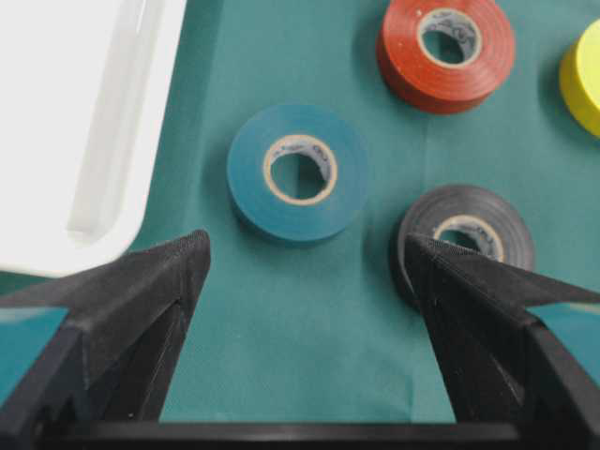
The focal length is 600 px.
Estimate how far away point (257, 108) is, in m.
0.32
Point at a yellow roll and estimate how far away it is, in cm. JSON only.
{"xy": [579, 66], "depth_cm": 33.3}
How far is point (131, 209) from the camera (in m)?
0.25
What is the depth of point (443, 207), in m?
0.30
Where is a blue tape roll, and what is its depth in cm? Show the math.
Pixel: (282, 130)
Edges: (227, 174), (367, 174)
Span in pixels = 367 − 227 = 140 px
Real span ≈ 6.9 cm
Distance from the camera = focal length × real span / span in pixels = 600 × 6.9 / 140 = 29.6 cm
